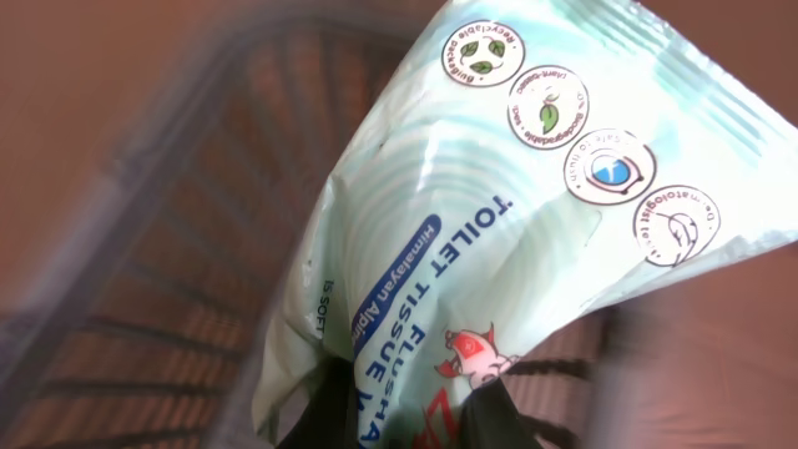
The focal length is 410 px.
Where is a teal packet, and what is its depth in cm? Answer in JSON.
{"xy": [564, 173], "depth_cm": 7.8}
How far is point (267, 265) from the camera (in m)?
0.357
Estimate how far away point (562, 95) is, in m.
0.083
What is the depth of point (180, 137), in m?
0.356
